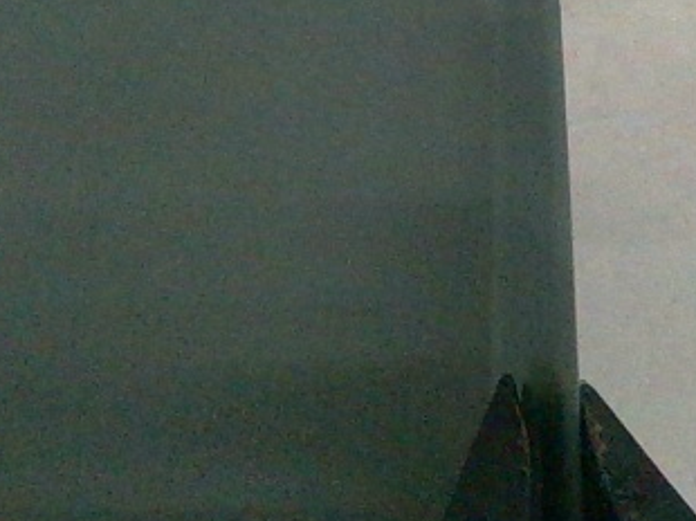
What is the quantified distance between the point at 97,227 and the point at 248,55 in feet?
0.124

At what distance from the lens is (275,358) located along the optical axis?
0.384 feet

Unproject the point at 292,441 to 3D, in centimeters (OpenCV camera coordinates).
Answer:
(-0.6, 2.1, 11.0)

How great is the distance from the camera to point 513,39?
0.447ft

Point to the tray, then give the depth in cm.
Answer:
(124, 214), 13.4 cm

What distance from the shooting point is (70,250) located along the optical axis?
0.131 m

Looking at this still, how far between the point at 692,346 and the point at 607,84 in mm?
97

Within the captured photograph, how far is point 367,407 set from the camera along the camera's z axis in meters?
0.111

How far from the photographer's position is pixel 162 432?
0.114 m

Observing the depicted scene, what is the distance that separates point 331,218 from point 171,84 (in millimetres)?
39

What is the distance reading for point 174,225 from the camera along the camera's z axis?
13.1 cm

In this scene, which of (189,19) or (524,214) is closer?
(524,214)

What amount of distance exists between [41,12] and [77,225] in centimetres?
4.8

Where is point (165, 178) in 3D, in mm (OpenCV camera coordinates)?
(-27, -12, 137)

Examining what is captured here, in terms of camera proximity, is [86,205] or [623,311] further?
[623,311]

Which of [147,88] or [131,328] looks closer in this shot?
[131,328]

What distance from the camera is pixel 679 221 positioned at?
23.5 centimetres

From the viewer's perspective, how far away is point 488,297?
0.115 m
